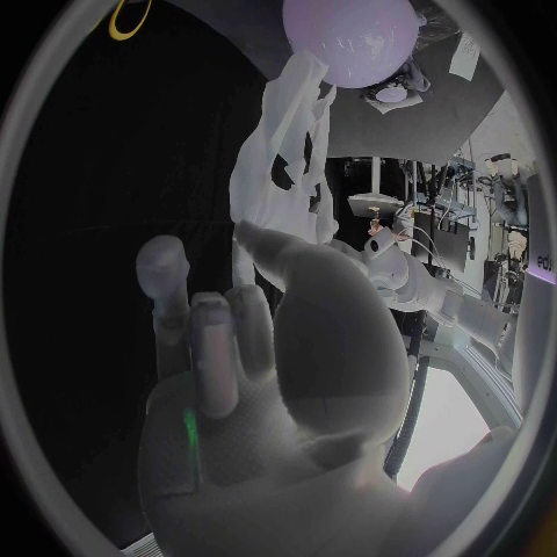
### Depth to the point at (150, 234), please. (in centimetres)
38.2cm

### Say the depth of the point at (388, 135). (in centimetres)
37.2cm

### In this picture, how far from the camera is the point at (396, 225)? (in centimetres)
142.3cm

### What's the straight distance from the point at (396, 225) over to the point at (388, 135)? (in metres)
1.446m

